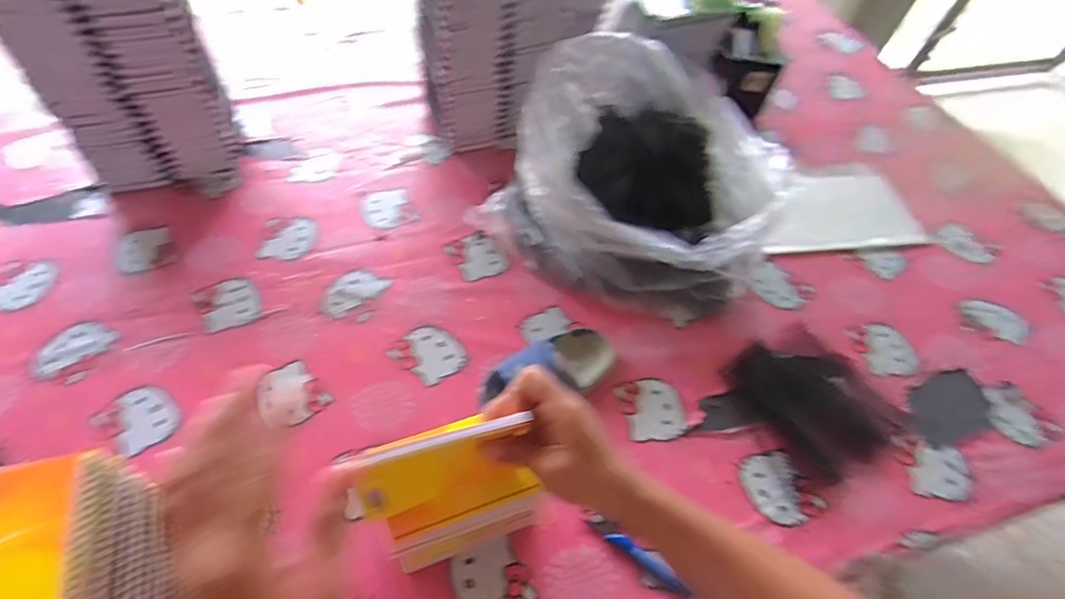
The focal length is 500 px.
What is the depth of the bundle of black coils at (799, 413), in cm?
58.2
